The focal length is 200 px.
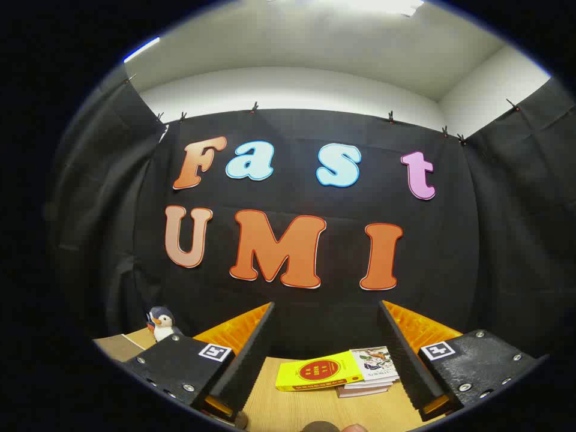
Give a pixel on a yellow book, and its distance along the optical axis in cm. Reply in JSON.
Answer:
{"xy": [315, 371], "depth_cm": 41.1}

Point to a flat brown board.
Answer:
(117, 347)

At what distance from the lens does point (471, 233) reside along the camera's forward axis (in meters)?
0.655

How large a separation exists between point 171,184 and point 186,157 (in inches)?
7.79

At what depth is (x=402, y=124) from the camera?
92.2cm

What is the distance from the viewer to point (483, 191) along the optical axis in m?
0.655

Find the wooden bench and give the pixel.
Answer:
(312, 411)

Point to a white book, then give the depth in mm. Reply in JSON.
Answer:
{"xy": [375, 359], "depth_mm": 425}

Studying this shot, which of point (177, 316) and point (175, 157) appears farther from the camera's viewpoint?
point (175, 157)

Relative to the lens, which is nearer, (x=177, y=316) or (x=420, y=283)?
(x=420, y=283)

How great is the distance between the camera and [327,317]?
2.160ft

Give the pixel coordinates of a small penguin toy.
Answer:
(162, 324)

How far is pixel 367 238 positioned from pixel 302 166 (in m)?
0.460

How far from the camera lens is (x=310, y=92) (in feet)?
5.177

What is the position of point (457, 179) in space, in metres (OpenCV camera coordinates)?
(0.898, -0.251, 0.759)

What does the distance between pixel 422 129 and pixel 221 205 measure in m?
1.243

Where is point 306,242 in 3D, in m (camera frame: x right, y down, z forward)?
(0.071, 0.118, 0.751)

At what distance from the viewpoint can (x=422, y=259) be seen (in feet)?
2.191

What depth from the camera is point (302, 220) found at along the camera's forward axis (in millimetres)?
779

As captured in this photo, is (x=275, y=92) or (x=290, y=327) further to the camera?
(x=275, y=92)

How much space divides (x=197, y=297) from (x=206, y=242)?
0.993 ft

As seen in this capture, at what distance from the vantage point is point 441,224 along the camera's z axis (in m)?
0.701

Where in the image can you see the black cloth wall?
[516, 240]
